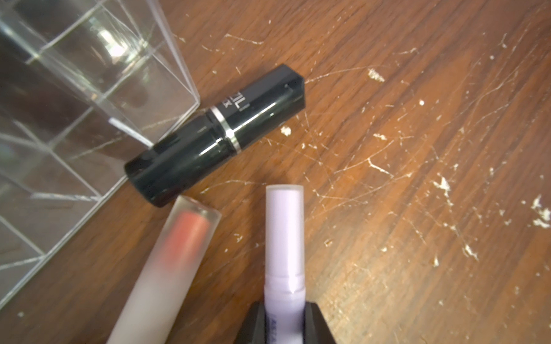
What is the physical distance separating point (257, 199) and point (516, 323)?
0.16m

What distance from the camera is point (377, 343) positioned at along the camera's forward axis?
10.1 centimetres

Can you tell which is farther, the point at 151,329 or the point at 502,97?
the point at 502,97

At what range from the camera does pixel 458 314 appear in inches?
4.28

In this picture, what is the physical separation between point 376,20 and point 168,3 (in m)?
0.11

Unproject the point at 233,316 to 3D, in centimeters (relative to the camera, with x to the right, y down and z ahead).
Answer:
(-1.9, 6.1, 9.3)

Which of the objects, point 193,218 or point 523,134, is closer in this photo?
point 193,218

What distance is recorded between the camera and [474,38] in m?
0.13

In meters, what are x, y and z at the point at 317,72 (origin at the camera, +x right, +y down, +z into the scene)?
(0.023, -0.049, 0.117)

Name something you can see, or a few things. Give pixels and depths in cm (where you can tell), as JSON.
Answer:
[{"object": "table", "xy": [437, 151], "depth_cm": 12.0}, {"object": "lilac lipstick", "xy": [285, 233], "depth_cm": 8.1}, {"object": "clear organizer", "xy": [172, 62]}, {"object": "black lipstick", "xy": [217, 134], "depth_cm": 8.5}]

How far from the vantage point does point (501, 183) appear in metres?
0.12

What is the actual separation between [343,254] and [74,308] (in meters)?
0.12

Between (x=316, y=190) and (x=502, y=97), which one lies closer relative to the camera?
(x=316, y=190)

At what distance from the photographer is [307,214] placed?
105 millimetres

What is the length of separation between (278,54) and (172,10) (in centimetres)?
5.4

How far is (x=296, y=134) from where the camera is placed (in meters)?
0.11

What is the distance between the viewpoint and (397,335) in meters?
0.10

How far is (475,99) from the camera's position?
128 millimetres
